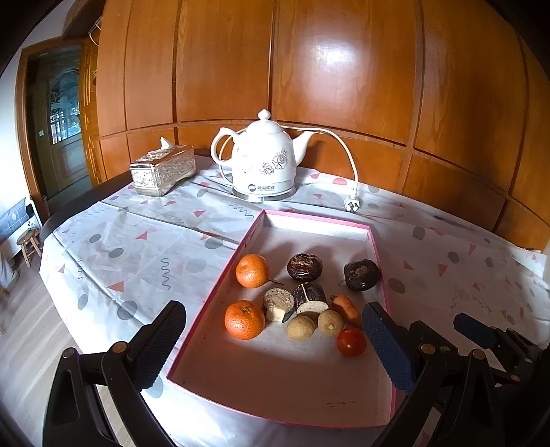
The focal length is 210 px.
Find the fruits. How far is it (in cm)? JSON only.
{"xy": [246, 319], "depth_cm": 17.9}
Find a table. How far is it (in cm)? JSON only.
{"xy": [144, 241], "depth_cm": 32.8}
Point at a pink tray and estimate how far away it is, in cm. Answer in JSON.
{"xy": [220, 289], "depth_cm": 22.6}
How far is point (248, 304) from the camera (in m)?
0.193
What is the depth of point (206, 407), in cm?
13.7
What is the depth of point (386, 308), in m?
0.197
